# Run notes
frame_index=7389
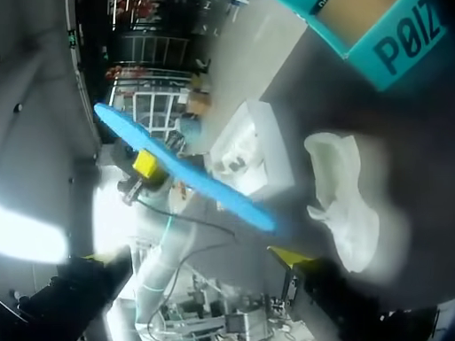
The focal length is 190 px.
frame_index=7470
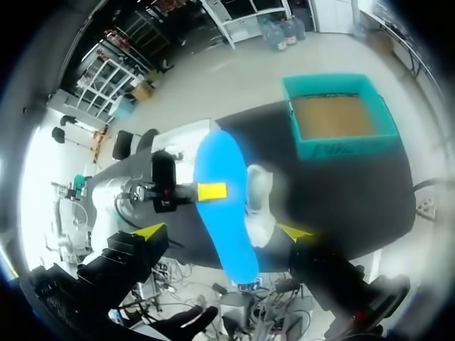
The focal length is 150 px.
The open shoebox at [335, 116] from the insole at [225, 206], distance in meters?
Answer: 0.60
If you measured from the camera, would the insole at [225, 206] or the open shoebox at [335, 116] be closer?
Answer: insole
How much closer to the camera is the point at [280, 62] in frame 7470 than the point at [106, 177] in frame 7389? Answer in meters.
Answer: 2.73
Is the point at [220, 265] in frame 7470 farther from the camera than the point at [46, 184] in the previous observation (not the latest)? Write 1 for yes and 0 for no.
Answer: 0
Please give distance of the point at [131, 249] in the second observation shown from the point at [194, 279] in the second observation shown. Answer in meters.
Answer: 1.78
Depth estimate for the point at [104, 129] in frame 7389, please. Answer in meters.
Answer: 4.29
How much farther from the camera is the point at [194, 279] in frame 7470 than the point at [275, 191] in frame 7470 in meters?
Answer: 0.83
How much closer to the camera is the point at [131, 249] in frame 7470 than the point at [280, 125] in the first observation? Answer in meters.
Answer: 0.50
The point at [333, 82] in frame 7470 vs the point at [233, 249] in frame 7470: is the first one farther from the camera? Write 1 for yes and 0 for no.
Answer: 1
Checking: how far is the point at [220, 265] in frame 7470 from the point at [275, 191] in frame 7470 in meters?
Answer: 0.38
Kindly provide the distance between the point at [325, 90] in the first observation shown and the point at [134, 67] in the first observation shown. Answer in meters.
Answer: 3.53
